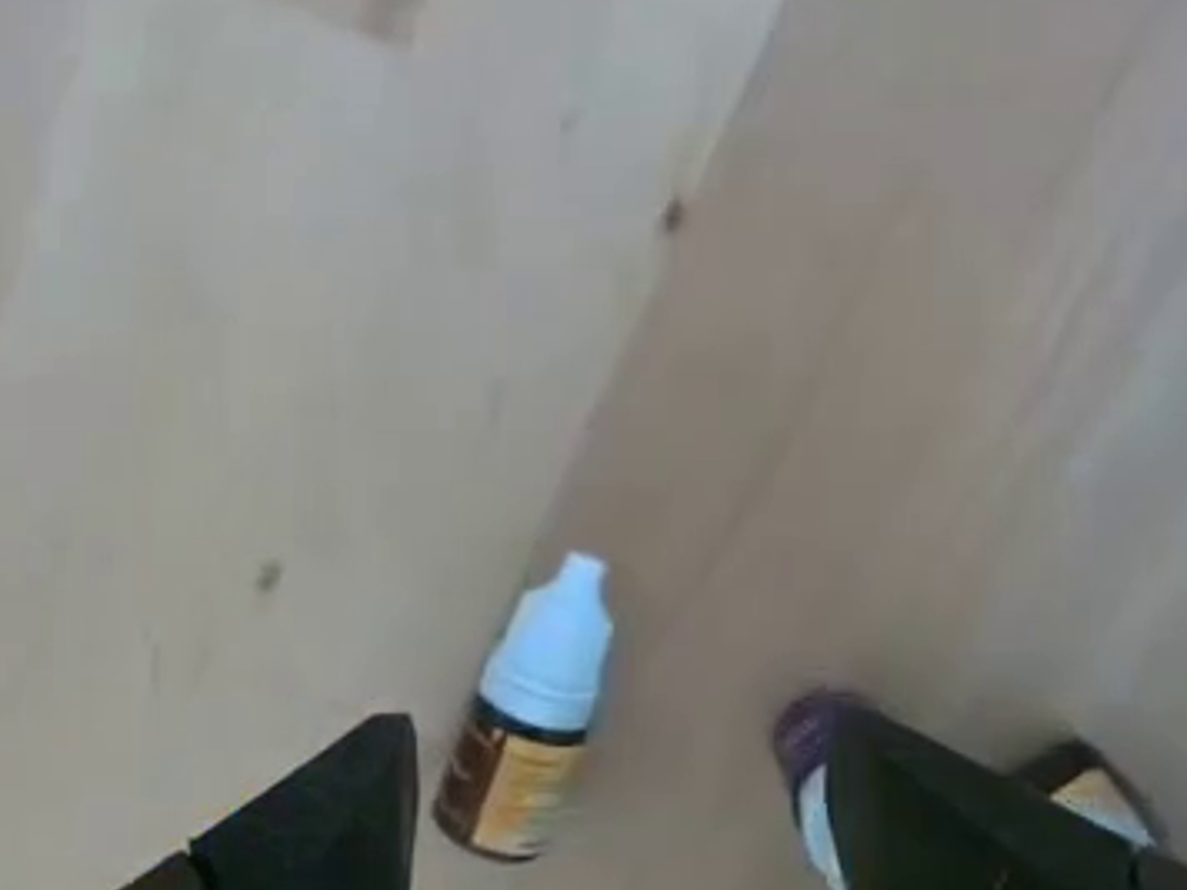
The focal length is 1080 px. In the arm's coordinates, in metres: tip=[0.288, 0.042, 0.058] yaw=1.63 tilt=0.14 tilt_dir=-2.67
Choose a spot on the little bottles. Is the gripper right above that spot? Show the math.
Little bottles: pixel (525, 728)
Where the gripper would land: (606, 622)
Offset right in the image ≈ -0.012 m
Offset up in the image ≈ -0.014 m
Image right, in the arm's axes = (cos(yaw), sin(yaw)) = (cos(1.63), sin(1.63)) = (-0.059, 0.998)
Image up, in the arm's axes = (-sin(yaw), cos(yaw)) = (-0.998, -0.059)
Move = offset right × image right + offset up × image up = -0.012 × (-0.059, 0.998) + (-0.014) × (-0.998, -0.059) = (0.015, -0.011) m
New position = tip + move = (0.288, 0.042) + (0.015, -0.011) = (0.303, 0.031) m
Distance to move = √(0.015² + (-0.011)²) = 0.019 m
Lined up (within 0.02 m)? 0.019 < 0.02, so yes
